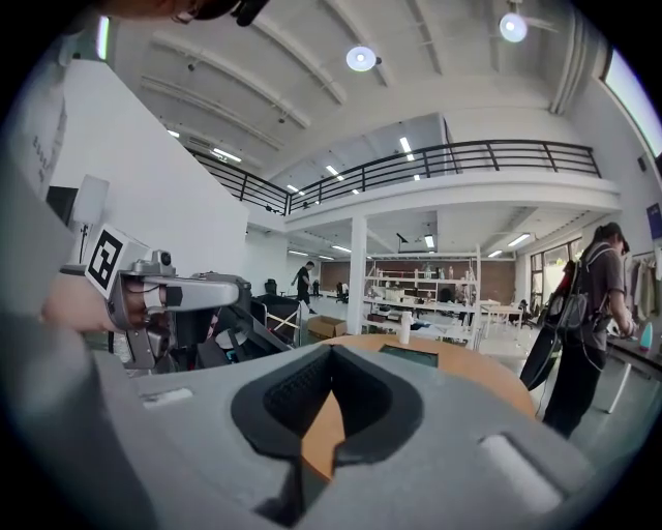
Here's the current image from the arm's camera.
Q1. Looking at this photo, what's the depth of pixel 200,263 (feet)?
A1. Around 4.6 ft.

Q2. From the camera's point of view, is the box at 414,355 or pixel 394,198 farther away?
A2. Pixel 394,198.

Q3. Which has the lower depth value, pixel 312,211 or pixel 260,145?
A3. Pixel 312,211.

